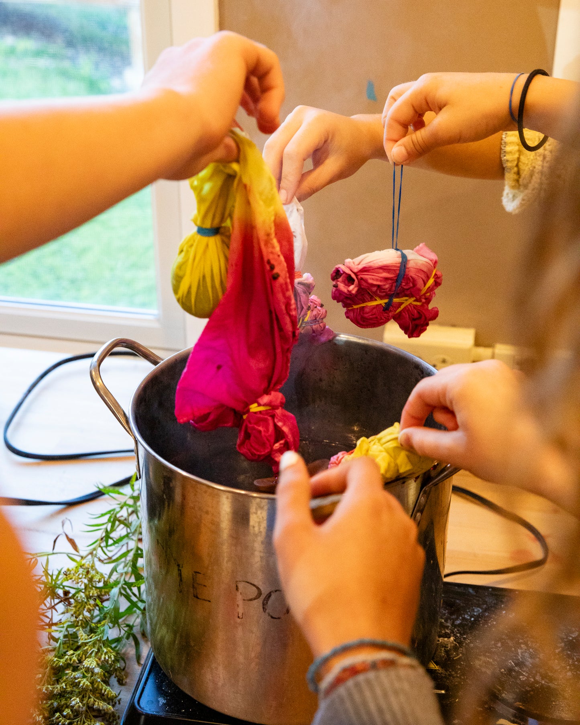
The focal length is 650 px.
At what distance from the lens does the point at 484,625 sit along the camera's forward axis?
668 mm

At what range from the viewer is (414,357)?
0.66 m

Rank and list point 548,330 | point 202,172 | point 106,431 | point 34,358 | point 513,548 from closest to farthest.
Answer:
1. point 548,330
2. point 202,172
3. point 513,548
4. point 106,431
5. point 34,358

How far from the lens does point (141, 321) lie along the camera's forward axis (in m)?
1.27

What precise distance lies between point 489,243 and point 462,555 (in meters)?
0.50

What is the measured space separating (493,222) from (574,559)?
77cm

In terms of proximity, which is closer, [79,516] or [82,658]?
[82,658]

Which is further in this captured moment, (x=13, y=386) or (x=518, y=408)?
(x=13, y=386)

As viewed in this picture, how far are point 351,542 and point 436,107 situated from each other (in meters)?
0.48

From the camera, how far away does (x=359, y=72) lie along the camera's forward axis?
0.97 metres

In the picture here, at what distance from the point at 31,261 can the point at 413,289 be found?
0.98m

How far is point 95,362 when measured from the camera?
59cm

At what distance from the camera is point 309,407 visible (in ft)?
2.59

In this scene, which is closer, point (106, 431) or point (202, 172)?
point (202, 172)

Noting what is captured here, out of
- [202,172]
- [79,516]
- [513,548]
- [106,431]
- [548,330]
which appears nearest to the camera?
[548,330]

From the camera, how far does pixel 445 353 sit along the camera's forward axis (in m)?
1.05

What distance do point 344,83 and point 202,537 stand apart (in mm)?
754

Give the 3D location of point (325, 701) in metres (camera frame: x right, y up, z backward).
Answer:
(0.02, -0.17, -0.33)

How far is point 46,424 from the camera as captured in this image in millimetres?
1023

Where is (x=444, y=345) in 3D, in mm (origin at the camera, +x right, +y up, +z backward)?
(251, 28, -1046)

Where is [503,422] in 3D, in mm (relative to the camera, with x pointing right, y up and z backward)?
(142, -40, -427)

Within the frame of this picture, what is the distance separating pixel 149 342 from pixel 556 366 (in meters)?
1.06

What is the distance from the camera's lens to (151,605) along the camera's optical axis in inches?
23.0
